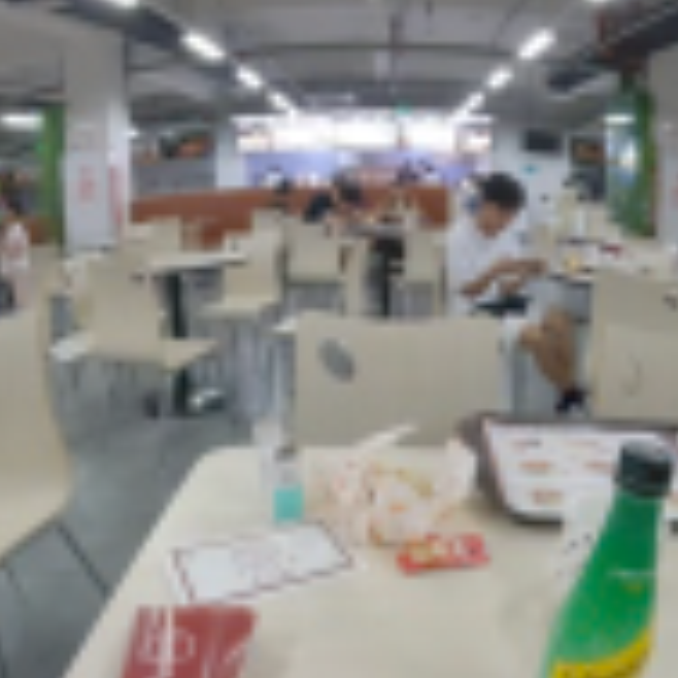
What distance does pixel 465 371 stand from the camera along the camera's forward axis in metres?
1.037

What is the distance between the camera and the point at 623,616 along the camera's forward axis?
28.0cm

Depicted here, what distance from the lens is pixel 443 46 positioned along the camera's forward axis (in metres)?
7.239

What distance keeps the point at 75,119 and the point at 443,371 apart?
6.917 metres

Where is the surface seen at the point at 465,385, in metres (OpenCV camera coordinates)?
(0.209, 0.072, 1.035)

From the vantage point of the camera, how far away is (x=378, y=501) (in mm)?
570

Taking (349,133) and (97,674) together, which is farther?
(349,133)

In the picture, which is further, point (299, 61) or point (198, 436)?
point (299, 61)

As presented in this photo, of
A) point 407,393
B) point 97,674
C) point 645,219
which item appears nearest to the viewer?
point 97,674

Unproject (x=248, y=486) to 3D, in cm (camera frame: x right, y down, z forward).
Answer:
(-10.4, 16.8, 70.8)

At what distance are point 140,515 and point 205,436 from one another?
0.734m

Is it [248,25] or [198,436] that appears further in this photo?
[248,25]

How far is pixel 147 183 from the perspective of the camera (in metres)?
7.864

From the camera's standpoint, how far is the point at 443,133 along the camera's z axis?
25.545 feet

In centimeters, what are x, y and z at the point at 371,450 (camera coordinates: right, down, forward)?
(3.3, 11.0, 62.3)

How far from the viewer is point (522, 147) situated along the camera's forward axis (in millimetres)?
7657

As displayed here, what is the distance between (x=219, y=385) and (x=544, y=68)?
641.4 centimetres

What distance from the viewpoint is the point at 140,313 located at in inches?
94.58

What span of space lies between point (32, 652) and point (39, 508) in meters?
0.499

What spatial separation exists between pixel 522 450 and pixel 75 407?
311.9 cm

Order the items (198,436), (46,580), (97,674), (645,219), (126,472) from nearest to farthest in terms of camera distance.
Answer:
(97,674) → (46,580) → (126,472) → (198,436) → (645,219)

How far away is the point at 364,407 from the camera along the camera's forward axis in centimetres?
103.3

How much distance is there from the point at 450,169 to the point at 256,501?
25.326ft
